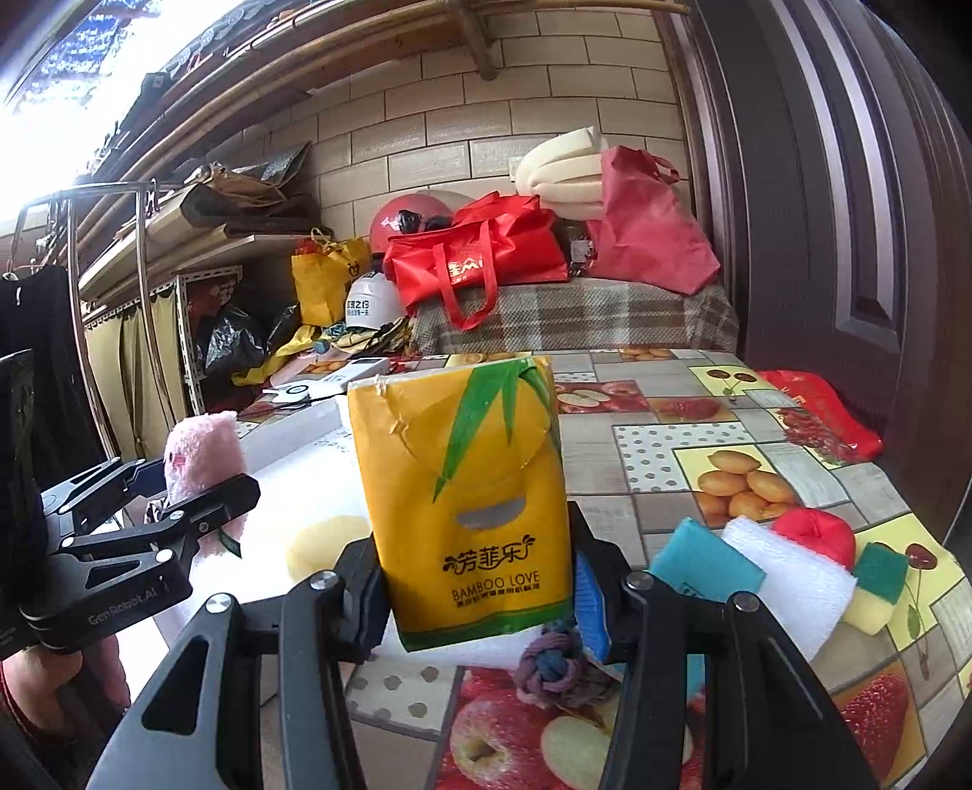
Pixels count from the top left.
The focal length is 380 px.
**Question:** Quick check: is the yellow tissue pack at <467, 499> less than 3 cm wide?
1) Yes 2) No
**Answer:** 2

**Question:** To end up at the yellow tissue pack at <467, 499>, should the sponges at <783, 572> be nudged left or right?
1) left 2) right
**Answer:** 1

